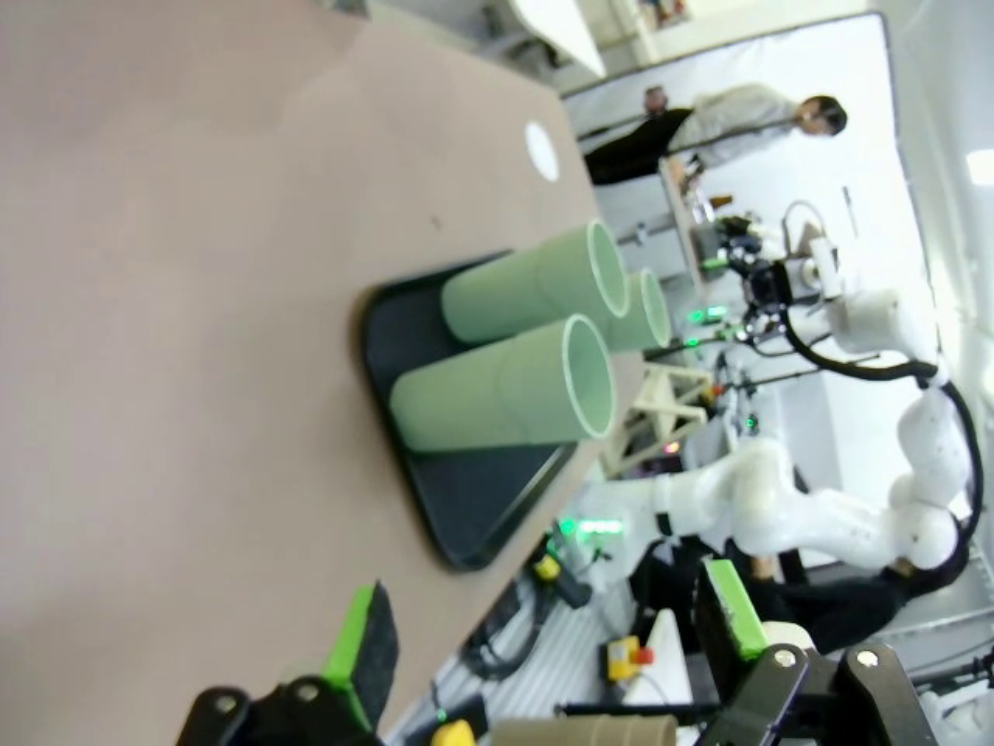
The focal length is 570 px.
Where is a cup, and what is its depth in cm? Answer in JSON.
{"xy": [536, 387], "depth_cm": 36.7}
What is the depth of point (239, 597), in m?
0.30
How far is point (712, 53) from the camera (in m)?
2.36
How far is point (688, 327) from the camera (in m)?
2.66
